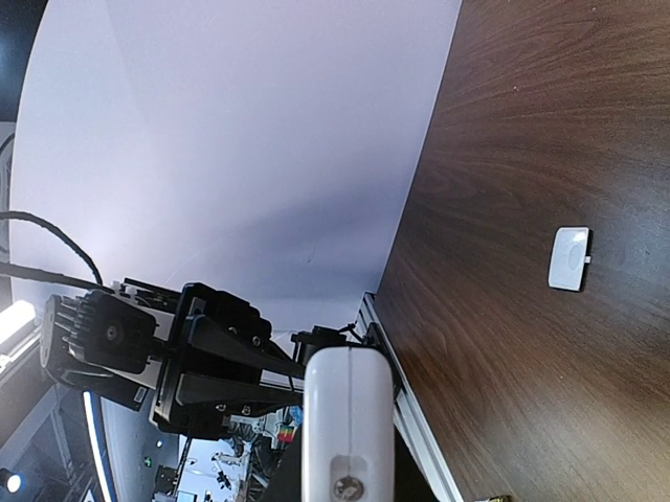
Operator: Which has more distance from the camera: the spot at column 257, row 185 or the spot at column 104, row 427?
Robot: the spot at column 104, row 427
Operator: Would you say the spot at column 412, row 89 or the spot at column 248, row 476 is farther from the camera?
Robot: the spot at column 248, row 476
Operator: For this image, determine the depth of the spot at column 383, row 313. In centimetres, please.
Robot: 64.2 cm
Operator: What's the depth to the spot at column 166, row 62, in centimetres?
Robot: 58.8 cm
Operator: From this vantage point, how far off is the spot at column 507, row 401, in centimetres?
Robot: 26.9 cm
